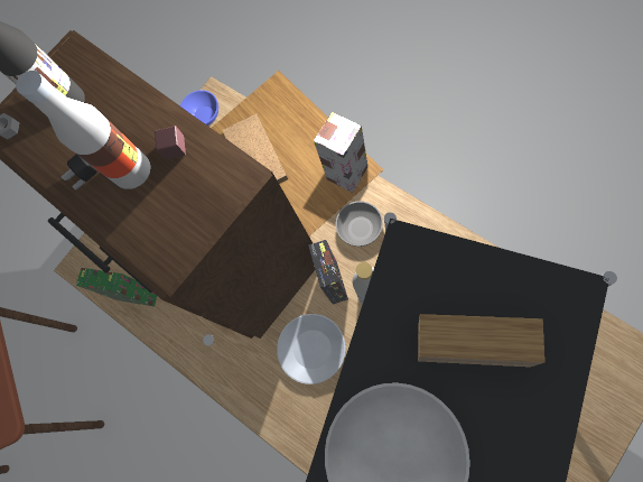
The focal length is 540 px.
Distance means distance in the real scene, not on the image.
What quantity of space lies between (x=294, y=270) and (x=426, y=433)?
1.959 ft

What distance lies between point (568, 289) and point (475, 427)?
0.580 feet

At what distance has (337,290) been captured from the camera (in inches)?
43.07

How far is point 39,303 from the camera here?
2.143 metres

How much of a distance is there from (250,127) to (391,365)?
0.892 m

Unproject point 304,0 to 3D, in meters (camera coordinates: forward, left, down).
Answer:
(2.374, 0.075, -1.046)

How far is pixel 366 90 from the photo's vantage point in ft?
7.222

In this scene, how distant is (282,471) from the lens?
1829mm

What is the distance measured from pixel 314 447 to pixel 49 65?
33.22 inches

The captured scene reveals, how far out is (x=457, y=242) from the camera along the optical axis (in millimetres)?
609

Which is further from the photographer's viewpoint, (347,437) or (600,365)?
(600,365)

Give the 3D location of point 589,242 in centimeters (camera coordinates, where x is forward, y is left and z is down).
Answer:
(189.5, -94.3, 0.6)

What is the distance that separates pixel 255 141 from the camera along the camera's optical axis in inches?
51.89

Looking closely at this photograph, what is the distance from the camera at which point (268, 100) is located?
4.515ft

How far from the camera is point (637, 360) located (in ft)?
3.533

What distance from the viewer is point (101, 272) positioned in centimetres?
111.7

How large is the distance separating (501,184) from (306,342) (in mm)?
1162

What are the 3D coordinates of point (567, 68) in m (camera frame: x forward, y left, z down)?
(2.098, -0.954, -0.667)

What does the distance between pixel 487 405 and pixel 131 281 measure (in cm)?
82.8
